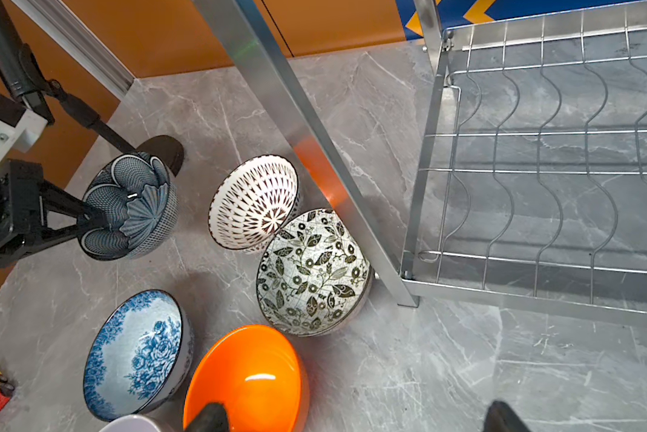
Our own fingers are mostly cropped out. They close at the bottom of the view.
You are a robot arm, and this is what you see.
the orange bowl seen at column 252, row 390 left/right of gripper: Left
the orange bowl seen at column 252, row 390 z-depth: 37 cm
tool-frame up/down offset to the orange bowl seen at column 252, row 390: Down 23 cm
